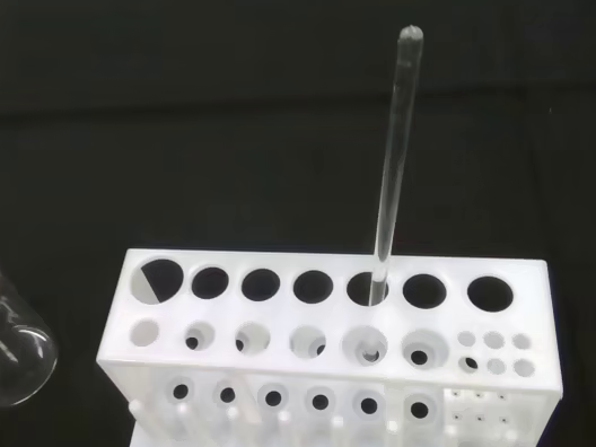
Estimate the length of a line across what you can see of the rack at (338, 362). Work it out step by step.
Physical size ≈ 22.6 cm
Opposite edges: (96, 360), (560, 371)
Apparent size = √((560 - 96)² + (371 - 360)²) = 464 px
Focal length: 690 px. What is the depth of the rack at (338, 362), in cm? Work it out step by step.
Distance = focal length · physical size / apparent size = 690 · 22.6 / 464 = 33.6 cm
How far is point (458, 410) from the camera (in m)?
0.384
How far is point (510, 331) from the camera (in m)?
0.332
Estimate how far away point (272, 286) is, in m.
0.380
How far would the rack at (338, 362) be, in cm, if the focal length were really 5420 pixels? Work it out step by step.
Distance = focal length · physical size / apparent size = 5420 · 22.6 / 464 = 264.0 cm
